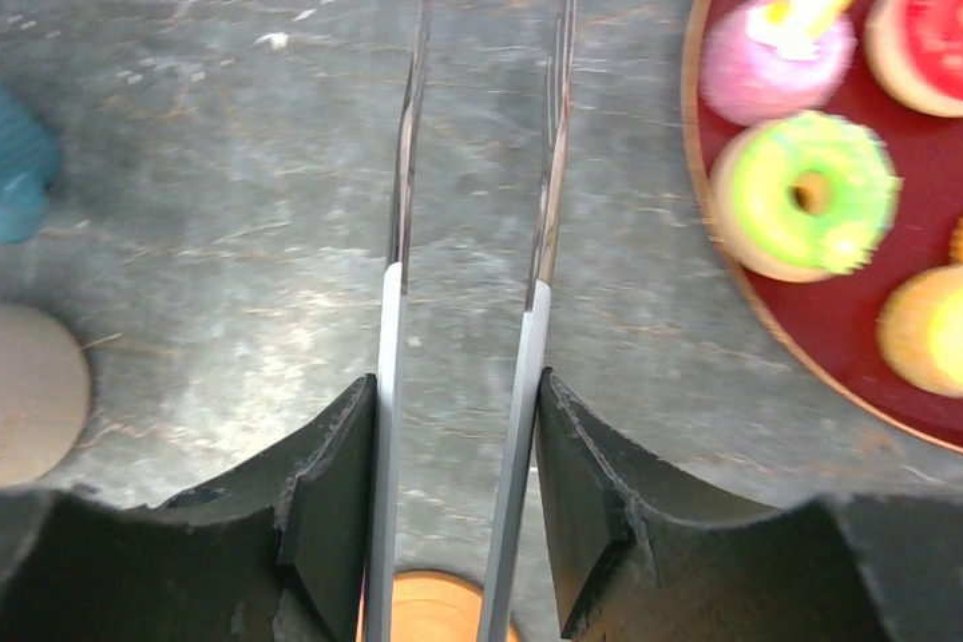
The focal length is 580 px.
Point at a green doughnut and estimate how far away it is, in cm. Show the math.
Location: (811, 146)
Edges: (731, 172), (894, 208)
Apparent span = √((894 − 731)² + (208 − 172)²) = 167 px
Physical span ≈ 6.4 cm
Distance from the camera = focal length × physical span ÷ apparent span = 580 × 6.4 ÷ 167 = 22.2 cm
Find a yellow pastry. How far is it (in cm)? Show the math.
Location: (956, 317)
Edges: (955, 265), (955, 396)
Apparent span = 396 − 265 = 131 px
Physical span ≈ 5.4 cm
Distance from the camera = focal length × physical span ÷ apparent span = 580 × 5.4 ÷ 131 = 23.9 cm
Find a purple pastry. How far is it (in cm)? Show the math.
Location: (772, 76)
Edges: (702, 51), (841, 80)
Apparent span = √((841 − 702)² + (80 − 51)²) = 142 px
Physical span ≈ 5.7 cm
Distance from the camera = focal length × physical span ÷ apparent span = 580 × 5.7 ÷ 142 = 23.3 cm
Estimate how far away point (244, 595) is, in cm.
5.8
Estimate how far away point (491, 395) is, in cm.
26.4
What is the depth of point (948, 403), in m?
0.253
